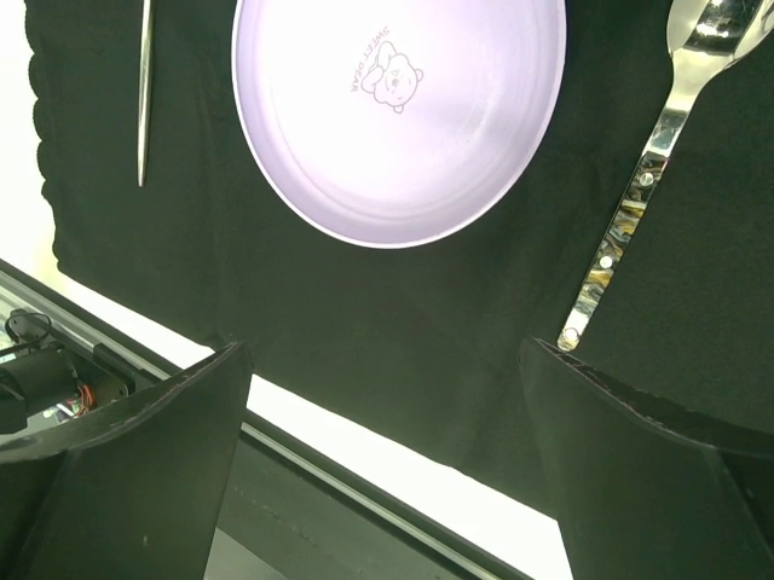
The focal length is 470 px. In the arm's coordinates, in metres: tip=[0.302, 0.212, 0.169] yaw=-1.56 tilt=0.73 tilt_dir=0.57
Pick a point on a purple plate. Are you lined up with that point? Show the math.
Purple plate: pixel (393, 115)
Spot straight below the gripper: (497, 261)
Offset right in the image: about -0.066 m
Offset up in the image: about 0.085 m
Image right, in the arm's axes = (cos(yaw), sin(yaw)) = (cos(-1.56), sin(-1.56)) = (0.011, -1.000)
Image up, in the arm's axes = (-sin(yaw), cos(yaw)) = (1.000, 0.011)
Move = offset right * image right + offset up * image up = -0.066 * (0.011, -1.000) + 0.085 * (1.000, 0.011) = (0.084, 0.067) m
New position = tip + move = (0.302, 0.212) + (0.084, 0.067) = (0.386, 0.279) m
Length of the move = sqrt(0.084^2 + 0.067^2) = 0.107 m
Lined up (within 0.02 m)? 0.107 >= 0.02, so no
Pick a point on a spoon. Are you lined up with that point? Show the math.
Spoon: pixel (710, 33)
Spot straight below the gripper: (497, 261)
Offset right in the image: about 0.090 m
Offset up in the image: about 0.112 m
Image right, in the arm's axes = (cos(yaw), sin(yaw)) = (cos(-1.56), sin(-1.56)) = (0.011, -1.000)
Image up, in the arm's axes = (-sin(yaw), cos(yaw)) = (1.000, 0.011)
Move = offset right * image right + offset up * image up = 0.090 * (0.011, -1.000) + 0.112 * (1.000, 0.011) = (0.113, -0.089) m
New position = tip + move = (0.302, 0.212) + (0.113, -0.089) = (0.415, 0.123) m
Length of the move = sqrt(0.113^2 + (-0.089)^2) = 0.144 m
Lined up (within 0.02 m)? 0.144 >= 0.02, so no
